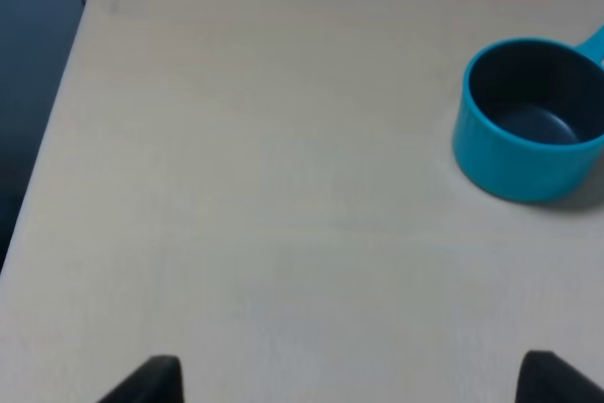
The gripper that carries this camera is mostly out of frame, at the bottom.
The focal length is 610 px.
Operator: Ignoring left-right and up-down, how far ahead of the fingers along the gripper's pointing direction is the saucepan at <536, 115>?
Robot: 15.5 inches
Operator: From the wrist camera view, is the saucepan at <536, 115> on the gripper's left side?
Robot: no
